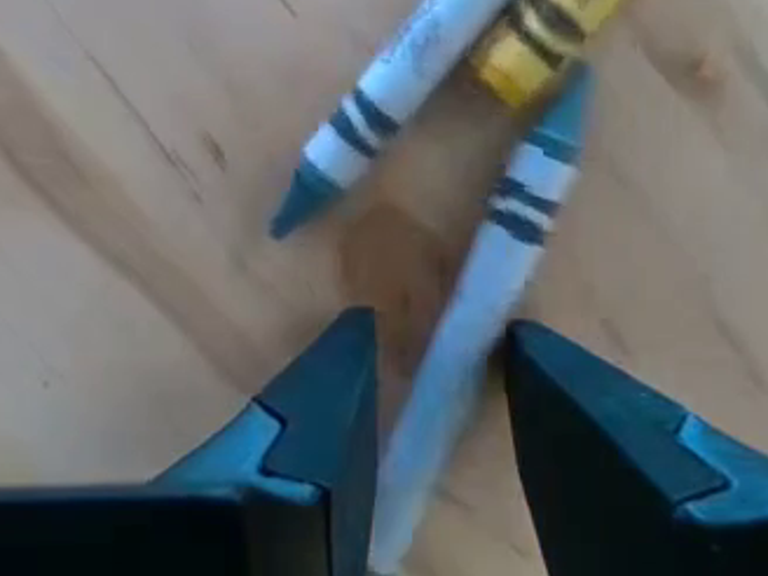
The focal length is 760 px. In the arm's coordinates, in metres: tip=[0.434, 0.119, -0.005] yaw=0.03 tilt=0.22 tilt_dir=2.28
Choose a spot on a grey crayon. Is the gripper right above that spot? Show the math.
Grey crayon: pixel (504, 240)
Spot straight below the gripper: (462, 346)
Gap right in the image ≈ 0.006 m
Gap up in the image ≈ 0.017 m
Image right, in the arm's axes = (cos(yaw), sin(yaw)) = (cos(0.03), sin(0.03)) = (1.000, 0.030)
Image up, in the arm's axes = (-sin(yaw), cos(yaw)) = (-0.030, 1.000)
Move = gap right × image right + gap up × image up = 0.006 × (1.000, 0.030) + 0.017 × (-0.030, 1.000) = (0.005, 0.017) m
New position = tip + move = (0.434, 0.119) + (0.005, 0.017) = (0.439, 0.136) m
Length of the move = √(0.005² + 0.017²) = 0.018 m
Lined up (within 0.02 m)? 0.018 < 0.02, so yes
